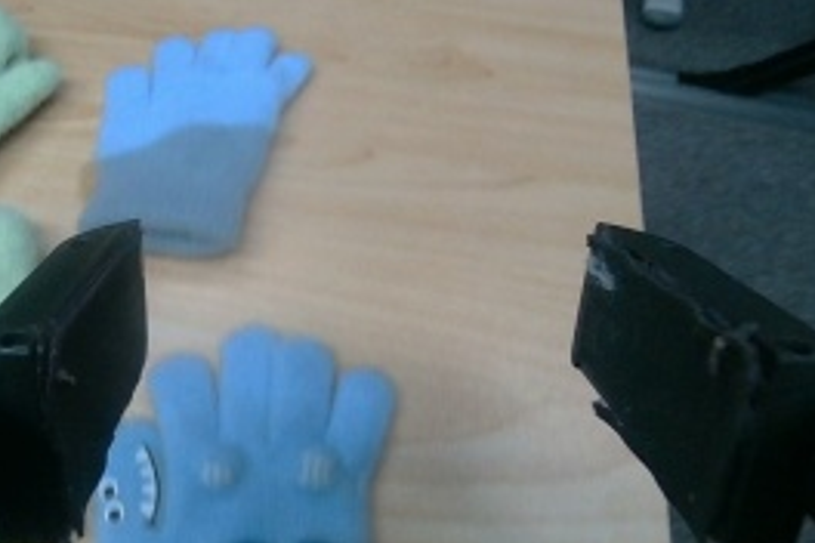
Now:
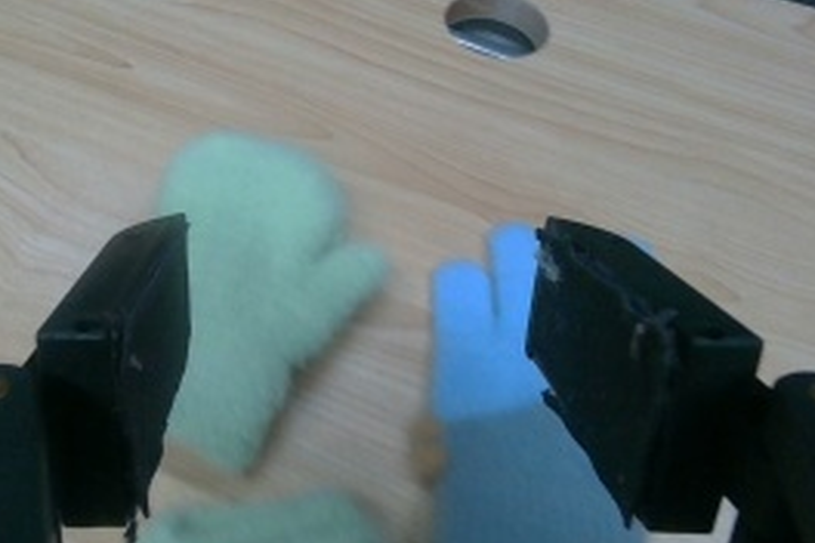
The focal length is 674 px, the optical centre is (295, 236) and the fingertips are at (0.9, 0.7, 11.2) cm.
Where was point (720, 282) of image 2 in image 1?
[335, 51]
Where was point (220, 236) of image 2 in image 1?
out of view
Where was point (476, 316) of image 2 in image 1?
[136, 97]
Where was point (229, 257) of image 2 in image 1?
out of view
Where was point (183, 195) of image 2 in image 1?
out of view
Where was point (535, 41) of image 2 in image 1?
out of view
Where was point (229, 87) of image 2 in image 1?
out of view
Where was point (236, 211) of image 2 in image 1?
out of view
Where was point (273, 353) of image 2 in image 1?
out of view
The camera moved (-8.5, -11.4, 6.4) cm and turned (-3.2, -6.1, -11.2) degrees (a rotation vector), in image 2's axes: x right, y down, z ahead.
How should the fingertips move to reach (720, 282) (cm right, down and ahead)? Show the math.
Match in image 1: (335, 51)
Lens distortion: small
Corrected for the turn = (335, 51) rotated by (3.2, 6.1, 11.2) degrees = (449, 26)
Disparity in x = 449 - 720 = -271 px
Pixels from centre = 449 - 295 = 154 px
Depth = (focal length × move right - pixels from centre × move ahead) / disparity = (674 × (-8.5) - 154 × 6.4) / (-271) = (-5729 - 985.6) / (-271) = -6714.6 / (-271) = 24.8 cm
Right of the camera ≈ 15.8 cm
Down from the camera ≈ 1.7 cm
From the fingertips = (right, down, depth) - fingertips = (15.8, 1.7, 24.8) - (0.9, 0.7, 11.2) = (14.9, 1.0, 13.6) cm
Between the fingers? no
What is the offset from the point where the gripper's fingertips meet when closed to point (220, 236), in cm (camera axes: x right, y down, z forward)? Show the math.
Match in image 1: out of view, so can't triangulate
Estimated depth ≈ 22.7 cm
Right of the camera = (x - centre x) × depth / focal length = (220 - 295) × 22.7 / 674 = -2.5 cm
Down from the camera = (y - centre y) × depth / focal length = (236 - 236) × 22.7 / 674 = 0.0 cm
From the fingertips = (right, down, depth) - fingertips = (-2.5, 0.0, 22.7) - (0.9, 0.7, 11.2) = (-3.4, -0.7, 11.5) cm
Between the fingers? no
